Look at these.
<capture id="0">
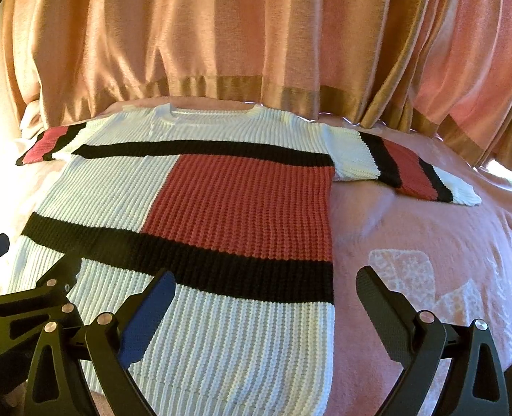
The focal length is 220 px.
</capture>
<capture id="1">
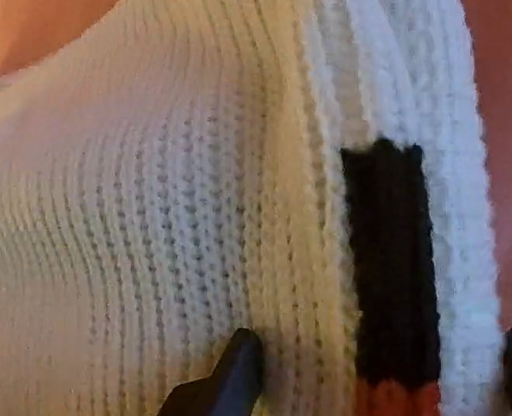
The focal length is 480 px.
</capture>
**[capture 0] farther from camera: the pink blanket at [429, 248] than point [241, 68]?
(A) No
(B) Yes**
(A)

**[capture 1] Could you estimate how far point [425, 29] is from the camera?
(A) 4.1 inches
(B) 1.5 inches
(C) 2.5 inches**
(A)

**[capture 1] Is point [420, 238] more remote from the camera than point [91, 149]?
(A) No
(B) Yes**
(A)

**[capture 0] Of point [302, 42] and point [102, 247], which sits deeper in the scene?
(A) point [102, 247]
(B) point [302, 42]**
(B)

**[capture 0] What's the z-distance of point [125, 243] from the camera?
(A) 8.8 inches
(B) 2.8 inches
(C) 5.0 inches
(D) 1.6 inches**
(A)

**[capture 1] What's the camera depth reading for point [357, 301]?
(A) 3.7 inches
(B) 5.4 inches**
(A)

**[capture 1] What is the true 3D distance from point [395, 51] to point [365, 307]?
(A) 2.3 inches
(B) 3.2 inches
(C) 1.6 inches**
(A)

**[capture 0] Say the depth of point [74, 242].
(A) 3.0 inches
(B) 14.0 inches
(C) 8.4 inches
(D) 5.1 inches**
(C)

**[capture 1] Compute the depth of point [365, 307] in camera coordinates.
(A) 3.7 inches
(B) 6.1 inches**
(A)

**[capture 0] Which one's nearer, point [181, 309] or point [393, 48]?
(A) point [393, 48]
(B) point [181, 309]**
(B)

